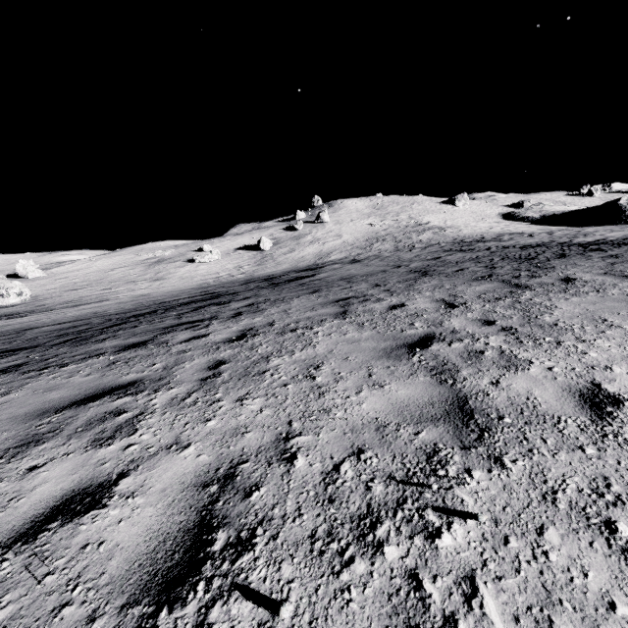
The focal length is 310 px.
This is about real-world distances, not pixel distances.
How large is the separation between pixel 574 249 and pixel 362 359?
528 inches

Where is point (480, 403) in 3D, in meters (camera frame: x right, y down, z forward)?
(1.48, 0.80, 2.79)

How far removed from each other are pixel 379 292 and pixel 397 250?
28.0 m

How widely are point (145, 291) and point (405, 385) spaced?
113 feet

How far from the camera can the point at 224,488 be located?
2146 millimetres

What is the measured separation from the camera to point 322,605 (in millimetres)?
1414

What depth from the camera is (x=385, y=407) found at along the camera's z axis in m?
2.88

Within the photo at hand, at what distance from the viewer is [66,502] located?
216 centimetres

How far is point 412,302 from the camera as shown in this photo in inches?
269

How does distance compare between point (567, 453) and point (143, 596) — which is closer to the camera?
point (143, 596)

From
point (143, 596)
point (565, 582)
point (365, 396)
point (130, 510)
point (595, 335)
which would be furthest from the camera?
point (595, 335)

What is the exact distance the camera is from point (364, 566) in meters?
1.56

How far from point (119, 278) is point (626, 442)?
47.0 m

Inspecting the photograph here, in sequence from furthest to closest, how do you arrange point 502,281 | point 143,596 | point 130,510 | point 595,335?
point 502,281
point 595,335
point 130,510
point 143,596

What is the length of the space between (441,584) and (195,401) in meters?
2.68

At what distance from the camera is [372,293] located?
8.58 meters

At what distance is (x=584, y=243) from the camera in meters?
14.4

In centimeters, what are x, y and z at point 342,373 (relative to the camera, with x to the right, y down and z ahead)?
(34, 69, 365)

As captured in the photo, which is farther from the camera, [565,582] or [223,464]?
[223,464]

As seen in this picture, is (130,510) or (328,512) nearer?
(328,512)

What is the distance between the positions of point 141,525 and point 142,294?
3142 cm

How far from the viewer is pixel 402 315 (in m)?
5.86

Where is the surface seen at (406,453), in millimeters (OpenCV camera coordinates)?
(674, 1017, 2283)
